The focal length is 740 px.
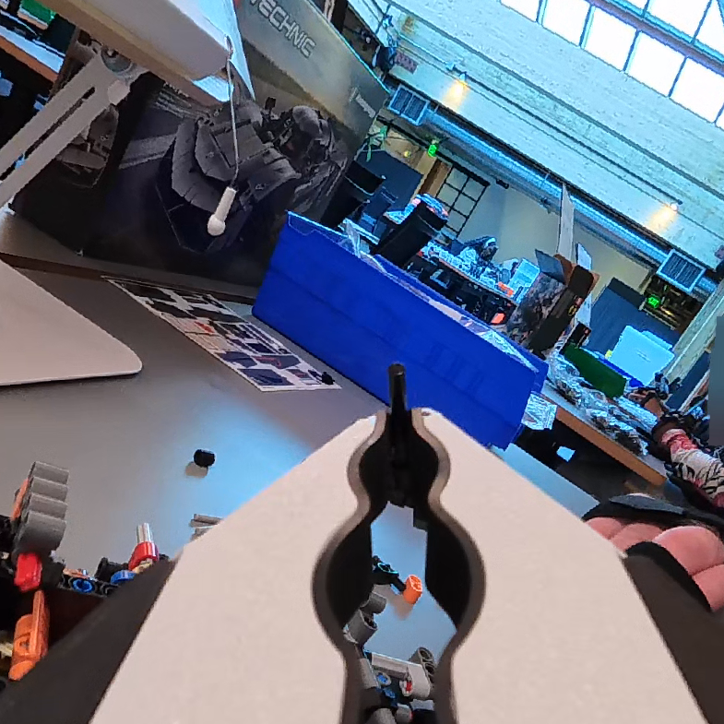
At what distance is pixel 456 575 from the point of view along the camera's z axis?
9.5cm

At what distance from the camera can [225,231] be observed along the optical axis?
30.52 inches

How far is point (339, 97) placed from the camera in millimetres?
829

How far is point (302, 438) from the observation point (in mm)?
497

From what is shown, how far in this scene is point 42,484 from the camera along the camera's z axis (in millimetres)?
178

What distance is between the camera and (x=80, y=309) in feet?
1.64
